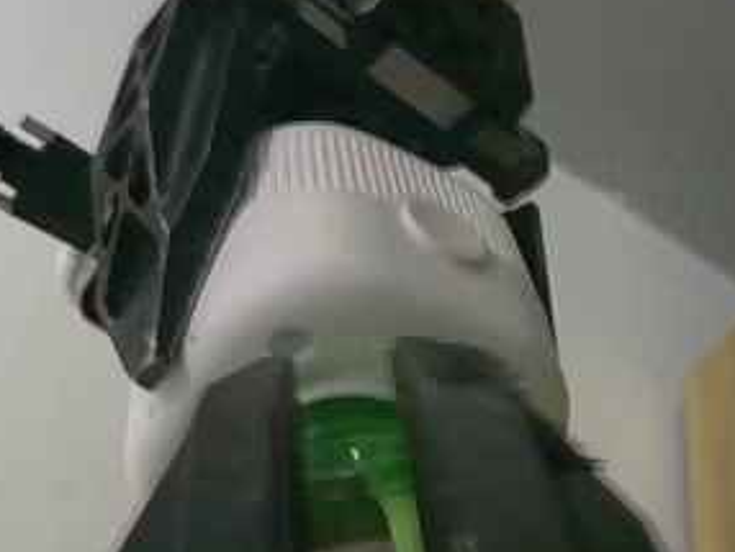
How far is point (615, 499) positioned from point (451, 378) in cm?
1.9

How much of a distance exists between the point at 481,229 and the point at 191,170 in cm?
4.1

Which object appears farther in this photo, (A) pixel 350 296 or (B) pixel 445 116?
(B) pixel 445 116

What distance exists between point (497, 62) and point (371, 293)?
0.264 feet

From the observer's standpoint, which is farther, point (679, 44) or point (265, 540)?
point (679, 44)

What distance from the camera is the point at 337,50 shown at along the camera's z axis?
172mm

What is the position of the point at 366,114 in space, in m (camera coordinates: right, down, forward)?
(0.000, -0.028, 0.179)

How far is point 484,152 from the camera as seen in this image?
7.41 inches

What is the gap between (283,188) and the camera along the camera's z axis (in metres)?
0.132

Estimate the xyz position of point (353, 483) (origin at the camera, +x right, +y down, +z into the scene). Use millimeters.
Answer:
(-1, 21, 101)

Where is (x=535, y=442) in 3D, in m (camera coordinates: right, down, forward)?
(0.014, 0.014, 0.084)

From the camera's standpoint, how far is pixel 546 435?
8.6 cm

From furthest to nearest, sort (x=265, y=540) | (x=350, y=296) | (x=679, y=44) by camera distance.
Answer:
(x=679, y=44) → (x=350, y=296) → (x=265, y=540)

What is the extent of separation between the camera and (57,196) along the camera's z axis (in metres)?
0.217

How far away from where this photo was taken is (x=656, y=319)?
691mm

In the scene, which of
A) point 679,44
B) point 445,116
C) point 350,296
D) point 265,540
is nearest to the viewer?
point 265,540

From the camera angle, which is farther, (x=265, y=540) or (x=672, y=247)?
(x=672, y=247)

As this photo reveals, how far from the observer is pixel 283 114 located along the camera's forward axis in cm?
16.8

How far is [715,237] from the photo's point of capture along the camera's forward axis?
2.482ft

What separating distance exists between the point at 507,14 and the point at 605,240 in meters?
0.566

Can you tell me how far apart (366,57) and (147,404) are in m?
0.075

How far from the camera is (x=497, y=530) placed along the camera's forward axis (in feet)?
0.248

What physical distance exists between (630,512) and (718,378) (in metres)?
0.555
